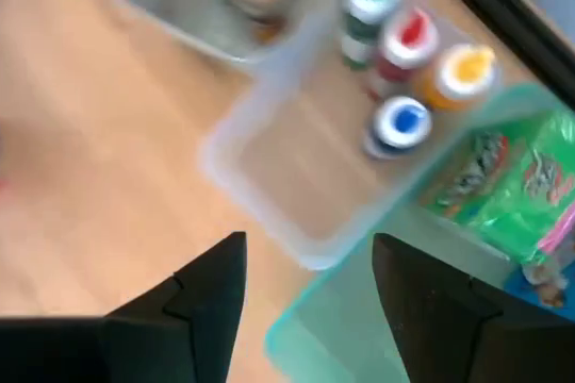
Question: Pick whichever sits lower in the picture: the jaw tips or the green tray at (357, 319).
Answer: The green tray at (357, 319)

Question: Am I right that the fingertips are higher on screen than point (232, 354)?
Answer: Yes

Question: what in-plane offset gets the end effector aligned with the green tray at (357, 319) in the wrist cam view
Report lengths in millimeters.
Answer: Right 55 mm and down 155 mm

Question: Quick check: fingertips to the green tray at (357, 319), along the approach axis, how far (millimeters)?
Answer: 145 mm

